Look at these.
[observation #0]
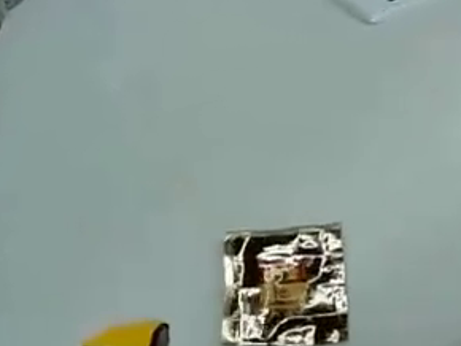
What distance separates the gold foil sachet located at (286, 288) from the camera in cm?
Depth: 16.5 centimetres.
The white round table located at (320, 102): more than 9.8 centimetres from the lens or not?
Yes.
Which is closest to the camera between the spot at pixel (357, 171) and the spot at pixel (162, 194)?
That would be the spot at pixel (357, 171).
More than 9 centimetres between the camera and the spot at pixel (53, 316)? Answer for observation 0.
Yes.
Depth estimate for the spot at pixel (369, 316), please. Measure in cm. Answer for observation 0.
Close to 14.4 centimetres.
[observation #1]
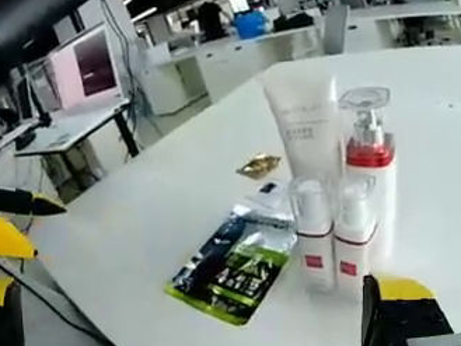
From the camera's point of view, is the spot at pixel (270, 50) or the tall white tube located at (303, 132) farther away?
The spot at pixel (270, 50) is deeper.
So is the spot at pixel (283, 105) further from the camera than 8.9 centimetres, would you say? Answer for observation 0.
Yes.
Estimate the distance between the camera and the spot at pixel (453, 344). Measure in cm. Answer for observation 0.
12.2 centimetres.
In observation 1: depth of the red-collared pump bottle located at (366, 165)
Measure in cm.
Roughly 20.6 centimetres from the viewpoint.
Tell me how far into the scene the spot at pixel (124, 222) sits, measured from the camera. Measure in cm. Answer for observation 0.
I'd estimate 21.3 centimetres.
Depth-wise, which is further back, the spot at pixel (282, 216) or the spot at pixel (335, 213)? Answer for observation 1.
My answer is the spot at pixel (282, 216).
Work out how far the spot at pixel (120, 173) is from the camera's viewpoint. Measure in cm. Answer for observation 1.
That's 68.9 centimetres.
